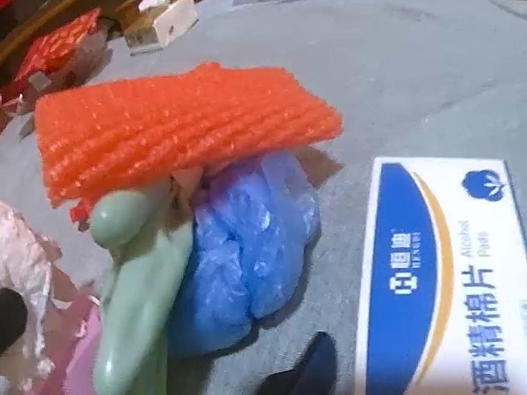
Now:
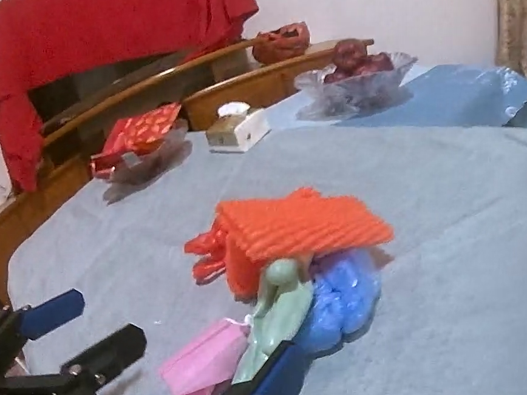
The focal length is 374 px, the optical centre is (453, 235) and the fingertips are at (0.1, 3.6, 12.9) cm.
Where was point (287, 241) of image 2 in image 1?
[122, 154]
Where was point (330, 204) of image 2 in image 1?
[232, 79]
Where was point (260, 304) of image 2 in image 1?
[111, 276]
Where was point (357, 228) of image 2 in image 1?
[273, 116]
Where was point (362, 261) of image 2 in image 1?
[282, 177]
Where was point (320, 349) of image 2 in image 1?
[219, 347]
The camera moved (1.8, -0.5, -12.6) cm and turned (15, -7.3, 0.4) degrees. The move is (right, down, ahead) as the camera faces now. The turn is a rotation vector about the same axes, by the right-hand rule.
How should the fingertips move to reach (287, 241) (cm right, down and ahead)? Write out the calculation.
In image 1: (122, 154)
Lens distortion: too large to triangulate
Estimated depth ≈ 21.8 cm
Right of the camera ≈ -10.4 cm
Down from the camera ≈ 0.4 cm
From the fingertips = (right, down, depth) - fingertips = (-10.4, 0.4, 21.8) - (0.1, 3.6, 12.9) = (-10.5, -3.2, 8.9) cm
Would closing now pinch that exact spot? no
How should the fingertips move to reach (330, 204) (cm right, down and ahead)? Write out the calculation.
In image 1: (232, 79)
Lens distortion: too large to triangulate
Estimated depth ≈ 28.0 cm
Right of the camera ≈ -9.6 cm
Down from the camera ≈ -2.5 cm
From the fingertips = (right, down, depth) - fingertips = (-9.6, -2.5, 28.0) - (0.1, 3.6, 12.9) = (-9.7, -6.1, 15.1) cm
Would closing now pinch that exact spot? no
